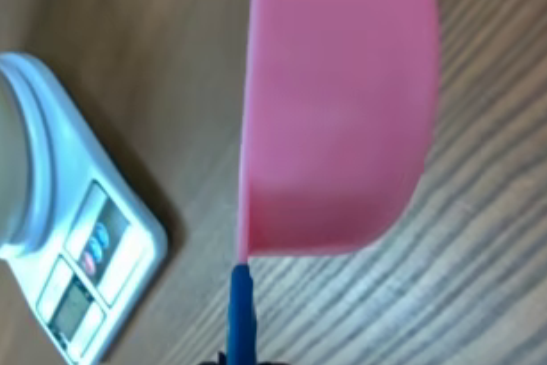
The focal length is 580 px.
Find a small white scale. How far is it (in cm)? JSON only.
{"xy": [84, 250], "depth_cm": 36.8}
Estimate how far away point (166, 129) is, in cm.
32.8
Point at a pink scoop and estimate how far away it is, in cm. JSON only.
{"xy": [342, 79], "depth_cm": 9.6}
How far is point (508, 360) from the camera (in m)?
0.212
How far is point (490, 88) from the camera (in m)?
0.204
